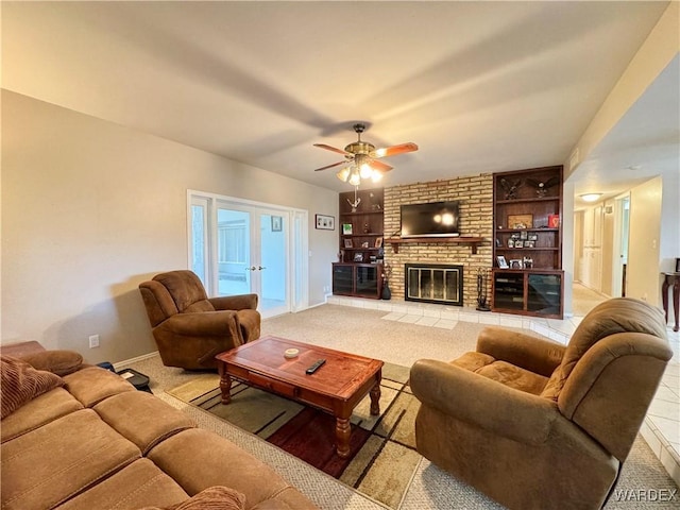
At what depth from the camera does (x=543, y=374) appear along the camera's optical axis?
1.83 metres

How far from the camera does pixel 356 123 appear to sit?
2.80m

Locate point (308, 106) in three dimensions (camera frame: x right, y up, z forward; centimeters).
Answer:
(-27, 129, 249)

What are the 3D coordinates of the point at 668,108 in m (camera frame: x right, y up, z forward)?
(2.16, 0.96, 1.88)

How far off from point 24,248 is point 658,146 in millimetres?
5629

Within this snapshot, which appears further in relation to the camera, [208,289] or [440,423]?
[208,289]

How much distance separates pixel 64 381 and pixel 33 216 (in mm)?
1662

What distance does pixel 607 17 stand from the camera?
5.01 ft

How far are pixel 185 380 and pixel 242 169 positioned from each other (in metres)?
2.93

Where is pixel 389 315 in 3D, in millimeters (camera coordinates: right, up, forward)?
(878, -1067, 5078)

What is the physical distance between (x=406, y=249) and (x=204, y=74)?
14.9 feet

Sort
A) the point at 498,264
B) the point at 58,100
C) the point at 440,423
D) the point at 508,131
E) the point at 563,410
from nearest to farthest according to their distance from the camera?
the point at 563,410, the point at 440,423, the point at 58,100, the point at 508,131, the point at 498,264

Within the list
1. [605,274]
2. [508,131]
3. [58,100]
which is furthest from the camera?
[605,274]

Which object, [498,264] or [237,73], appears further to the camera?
[498,264]

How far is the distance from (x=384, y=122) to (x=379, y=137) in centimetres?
38

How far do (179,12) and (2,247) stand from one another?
2.31m

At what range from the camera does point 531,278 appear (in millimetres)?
4512

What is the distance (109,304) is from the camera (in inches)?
113

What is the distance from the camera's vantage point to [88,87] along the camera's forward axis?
2238 mm

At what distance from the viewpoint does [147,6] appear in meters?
1.49

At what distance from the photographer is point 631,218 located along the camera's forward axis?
4.70m

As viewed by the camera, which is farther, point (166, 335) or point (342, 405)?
point (166, 335)

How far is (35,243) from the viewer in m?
2.42
